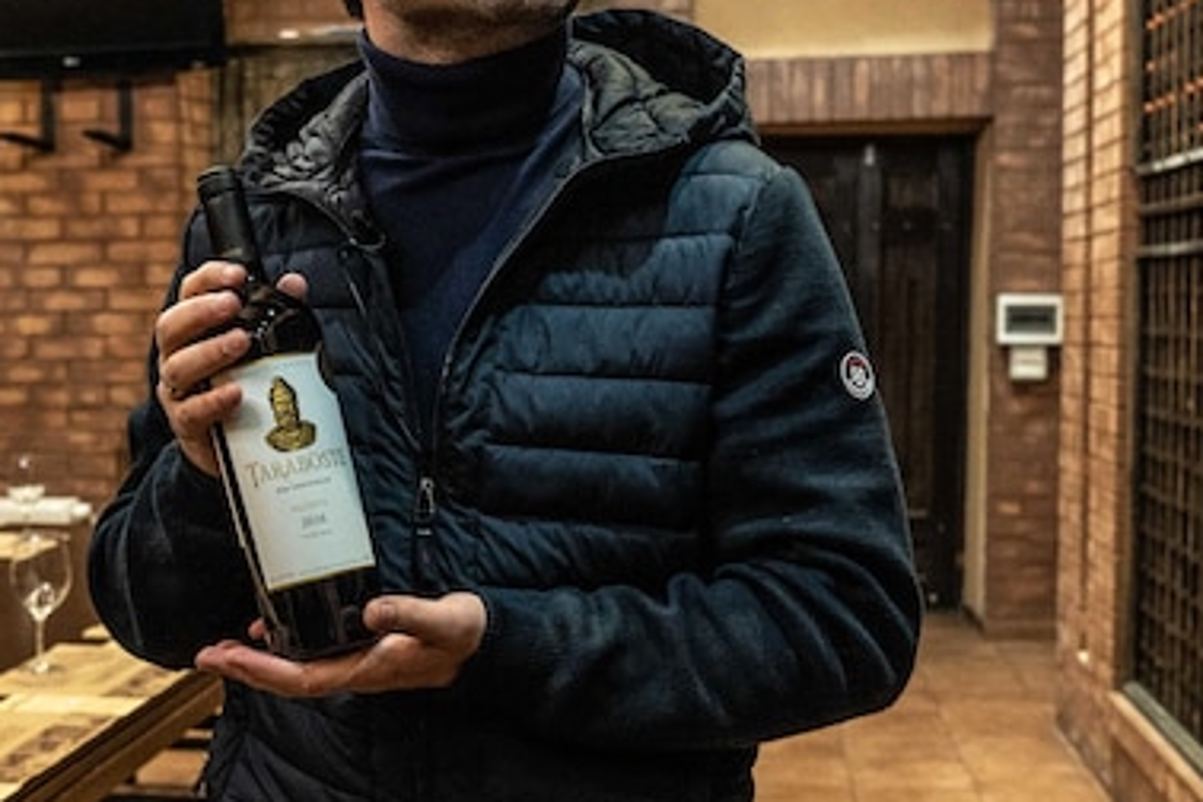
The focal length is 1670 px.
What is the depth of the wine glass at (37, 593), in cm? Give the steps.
Edge pixels: (40, 526), (40, 679)
Physical size ≈ 25.6 cm
Size in pixels = 679 - 526 = 153 px
Distance from the camera = focal length · physical size / size in pixels = 1670 · 25.6 / 153 = 279.4 cm
